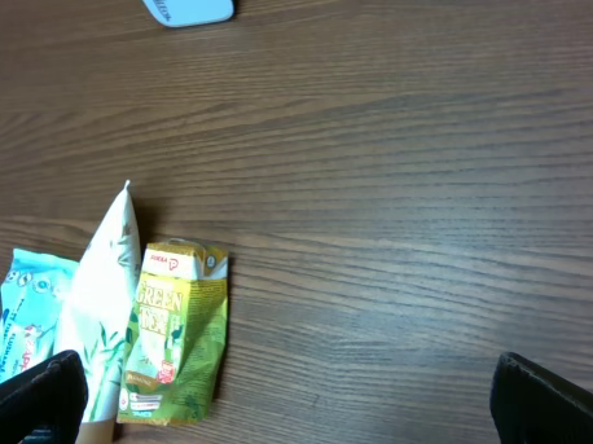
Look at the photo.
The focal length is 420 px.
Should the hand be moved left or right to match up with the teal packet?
left
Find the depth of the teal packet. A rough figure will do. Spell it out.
thirty-six centimetres
